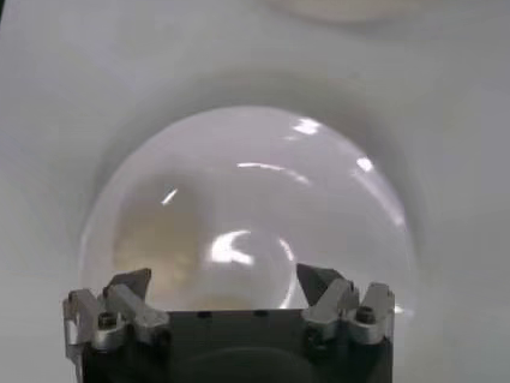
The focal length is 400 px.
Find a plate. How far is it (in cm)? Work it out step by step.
Location: (249, 204)
Opposite edges: (95, 205), (403, 213)
Span in pixels = sqrt((403 - 95)**2 + (213 - 205)**2) = 308 px
Physical span ~ 29.1 cm
Distance from the camera = focal length * physical span / span in pixels = 400 * 29.1 / 308 = 37.8 cm
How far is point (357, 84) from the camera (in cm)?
39.9
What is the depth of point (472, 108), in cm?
40.6
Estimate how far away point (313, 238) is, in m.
0.39
